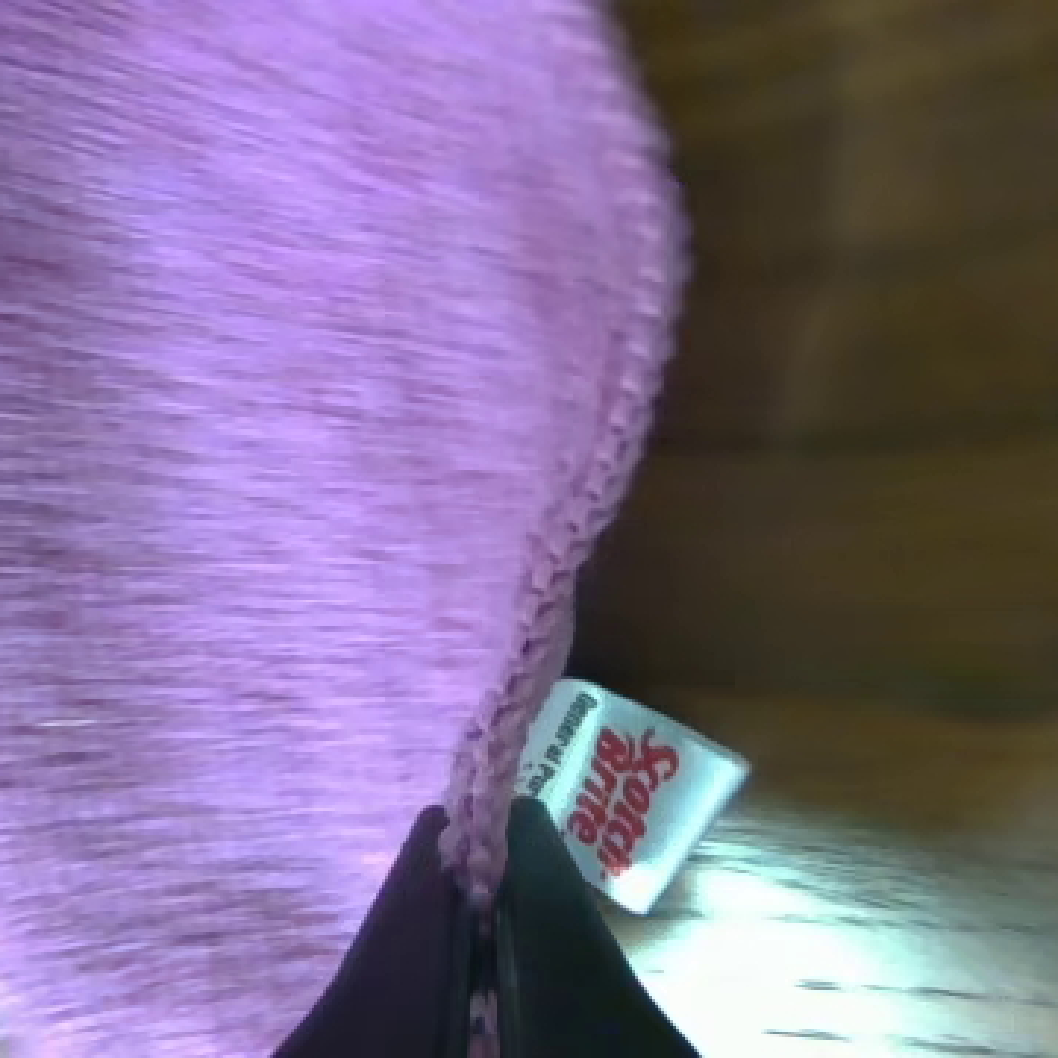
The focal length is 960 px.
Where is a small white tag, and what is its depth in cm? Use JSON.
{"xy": [633, 780], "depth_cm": 10.3}
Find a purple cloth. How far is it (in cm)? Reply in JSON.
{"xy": [104, 321], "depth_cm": 11.8}
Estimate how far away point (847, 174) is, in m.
0.084
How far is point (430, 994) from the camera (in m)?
0.062
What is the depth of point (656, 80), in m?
0.089
